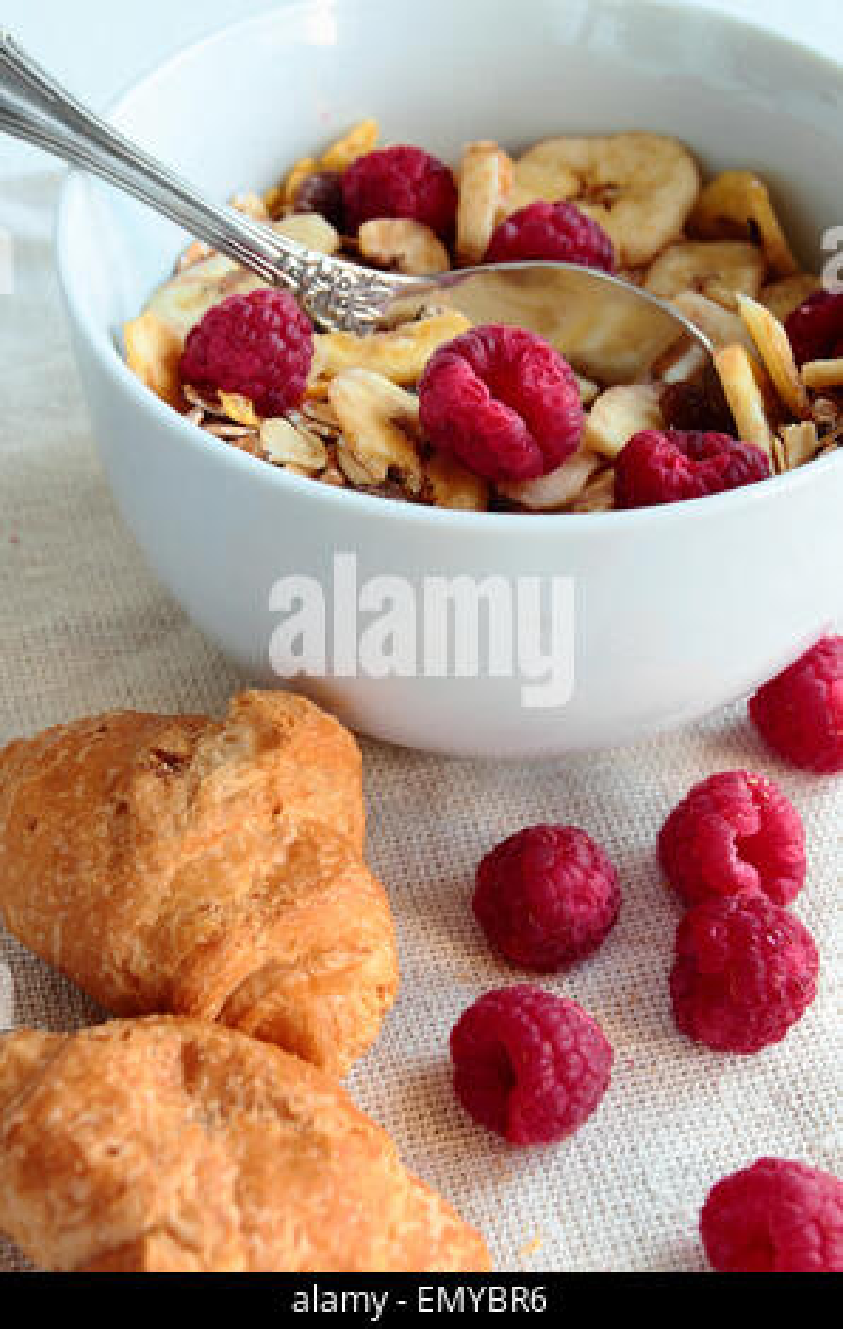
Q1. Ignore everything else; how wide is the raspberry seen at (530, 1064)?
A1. Edge to edge, the raspberry seen at (530, 1064) spans 19 mm.

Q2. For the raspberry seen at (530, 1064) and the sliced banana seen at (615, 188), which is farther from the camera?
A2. Of the raspberry seen at (530, 1064) and the sliced banana seen at (615, 188), the one sitting further away is the sliced banana.

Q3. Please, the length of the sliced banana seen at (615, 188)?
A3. Judging from the image, the sliced banana seen at (615, 188) is about 27 mm long.

